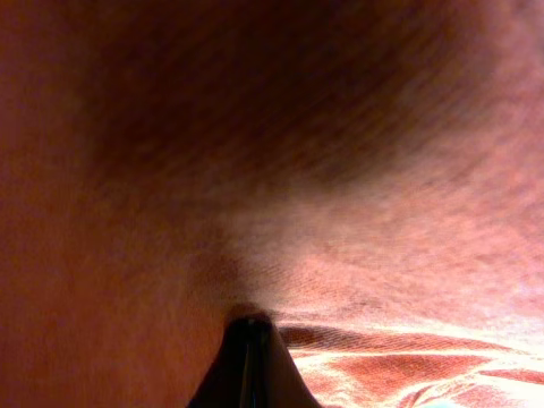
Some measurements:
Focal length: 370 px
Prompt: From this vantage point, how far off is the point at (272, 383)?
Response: That's 6.1 centimeters.

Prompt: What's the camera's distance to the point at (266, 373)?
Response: About 6.5 centimeters from the camera.

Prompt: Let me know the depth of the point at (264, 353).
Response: About 7.2 centimeters from the camera.

